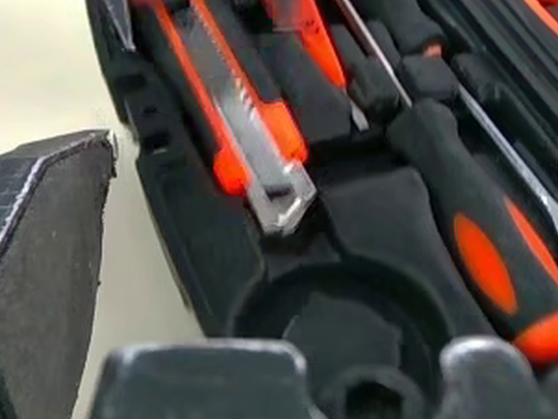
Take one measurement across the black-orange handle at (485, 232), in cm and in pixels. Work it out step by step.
Physical size: about 2.4 cm
Edges: (453, 252), (521, 211)
Size in the image = sqrt((521 - 453)^2 + (252 - 211)^2) = 79 px
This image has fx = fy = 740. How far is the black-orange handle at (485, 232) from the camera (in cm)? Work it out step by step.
Depth = focal length * physical size / size in the image = 740 * 2.4 / 79 = 22.5 cm
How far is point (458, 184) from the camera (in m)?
0.224
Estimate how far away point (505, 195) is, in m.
0.223
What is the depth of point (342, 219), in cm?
21.4
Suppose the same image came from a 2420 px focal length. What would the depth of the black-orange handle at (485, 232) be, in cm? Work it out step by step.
Depth = focal length * physical size / size in the image = 2420 * 2.4 / 79 = 73.5 cm
